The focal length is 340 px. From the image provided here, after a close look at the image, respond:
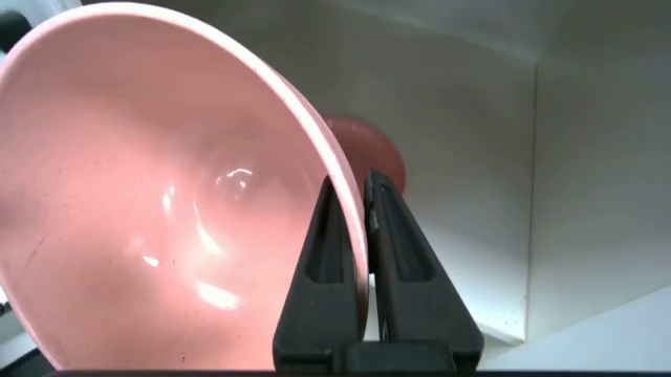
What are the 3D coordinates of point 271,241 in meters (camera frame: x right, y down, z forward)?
(-0.029, 0.022, 0.152)

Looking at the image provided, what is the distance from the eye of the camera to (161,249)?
155 millimetres

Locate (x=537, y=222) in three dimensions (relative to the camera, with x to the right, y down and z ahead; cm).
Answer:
(20.1, 2.9, 34.1)

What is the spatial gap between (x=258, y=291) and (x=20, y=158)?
0.101m

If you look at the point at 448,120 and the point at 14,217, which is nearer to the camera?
the point at 14,217

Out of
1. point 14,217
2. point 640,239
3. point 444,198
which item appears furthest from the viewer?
point 444,198

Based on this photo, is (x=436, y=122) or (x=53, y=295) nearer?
(x=53, y=295)

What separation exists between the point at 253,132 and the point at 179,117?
31 millimetres

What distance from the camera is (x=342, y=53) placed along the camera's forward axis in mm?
466

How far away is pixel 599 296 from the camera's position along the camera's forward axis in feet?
0.748

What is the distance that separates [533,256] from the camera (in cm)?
32.5

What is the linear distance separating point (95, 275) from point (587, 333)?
286mm

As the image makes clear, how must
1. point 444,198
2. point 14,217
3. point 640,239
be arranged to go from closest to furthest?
point 14,217
point 640,239
point 444,198

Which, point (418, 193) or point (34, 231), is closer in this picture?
point (34, 231)

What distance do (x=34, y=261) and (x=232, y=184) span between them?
0.258 feet

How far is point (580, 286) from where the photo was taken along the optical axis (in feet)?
0.818

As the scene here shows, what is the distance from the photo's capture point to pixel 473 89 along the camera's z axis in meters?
0.431

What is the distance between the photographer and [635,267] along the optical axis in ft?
0.680

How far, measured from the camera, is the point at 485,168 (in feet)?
1.203

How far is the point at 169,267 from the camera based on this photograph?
6.07 inches

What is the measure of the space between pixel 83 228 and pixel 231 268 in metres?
0.062

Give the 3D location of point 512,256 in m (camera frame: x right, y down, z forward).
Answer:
(0.164, 0.059, 0.318)

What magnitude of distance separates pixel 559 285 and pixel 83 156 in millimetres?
326
